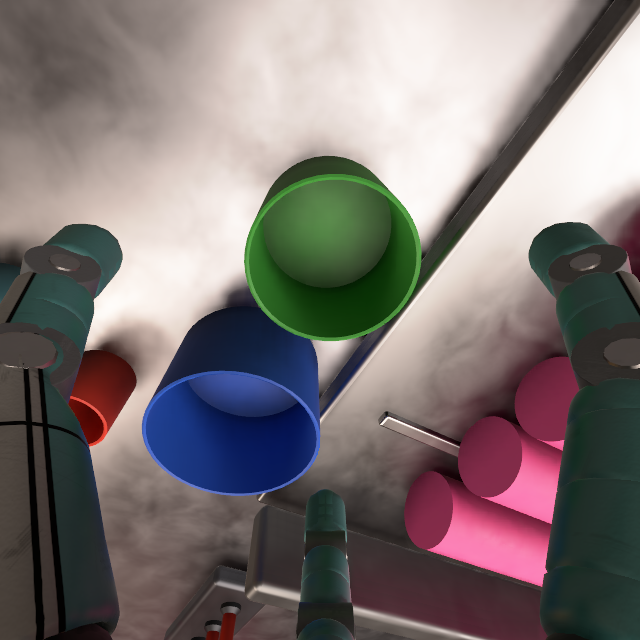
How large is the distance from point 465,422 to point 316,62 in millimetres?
319

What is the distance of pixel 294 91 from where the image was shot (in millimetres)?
242

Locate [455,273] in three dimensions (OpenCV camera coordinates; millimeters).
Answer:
(101, -35, 276)

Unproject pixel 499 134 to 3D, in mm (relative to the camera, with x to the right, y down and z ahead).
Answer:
(125, -129, 258)

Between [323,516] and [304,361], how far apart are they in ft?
0.49

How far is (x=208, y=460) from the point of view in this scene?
32.3 cm

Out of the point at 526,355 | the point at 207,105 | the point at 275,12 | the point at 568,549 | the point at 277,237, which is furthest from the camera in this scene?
the point at 526,355

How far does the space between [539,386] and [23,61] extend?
1.421 ft

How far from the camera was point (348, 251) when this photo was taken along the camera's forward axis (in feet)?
0.96

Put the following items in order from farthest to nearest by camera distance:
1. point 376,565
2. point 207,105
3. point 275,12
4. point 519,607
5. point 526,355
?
point 519,607 > point 376,565 > point 526,355 > point 207,105 > point 275,12

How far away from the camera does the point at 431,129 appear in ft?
0.84

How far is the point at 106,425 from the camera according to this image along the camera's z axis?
30.4 centimetres

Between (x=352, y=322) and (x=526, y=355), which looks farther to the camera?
(x=526, y=355)

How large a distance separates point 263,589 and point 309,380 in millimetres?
192

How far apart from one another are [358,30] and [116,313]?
0.28 metres

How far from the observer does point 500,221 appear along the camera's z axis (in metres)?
0.26

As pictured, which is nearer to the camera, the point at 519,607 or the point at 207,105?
the point at 207,105

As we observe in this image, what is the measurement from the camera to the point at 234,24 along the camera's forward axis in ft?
0.73

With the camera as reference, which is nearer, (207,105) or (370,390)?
(207,105)

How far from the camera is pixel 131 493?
0.44 metres

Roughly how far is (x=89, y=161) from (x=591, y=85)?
1.066ft

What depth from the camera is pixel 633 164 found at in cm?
24.0

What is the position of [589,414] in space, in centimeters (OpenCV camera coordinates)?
(4.4, 1.5, 6.1)
